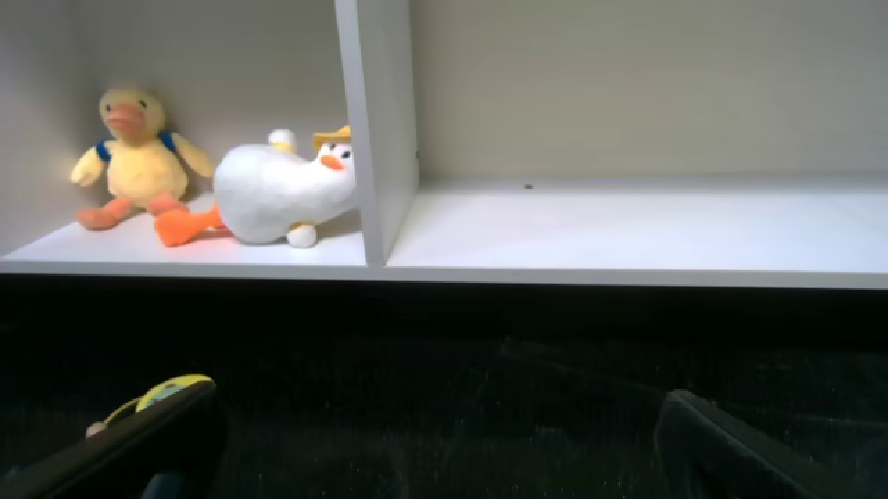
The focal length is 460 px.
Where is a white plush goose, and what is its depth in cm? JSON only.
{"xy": [285, 191], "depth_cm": 32.7}
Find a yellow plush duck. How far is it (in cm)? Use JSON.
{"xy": [132, 155], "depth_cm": 39.4}
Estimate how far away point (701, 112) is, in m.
0.426
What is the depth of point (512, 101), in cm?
44.1
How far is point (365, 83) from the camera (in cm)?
28.8
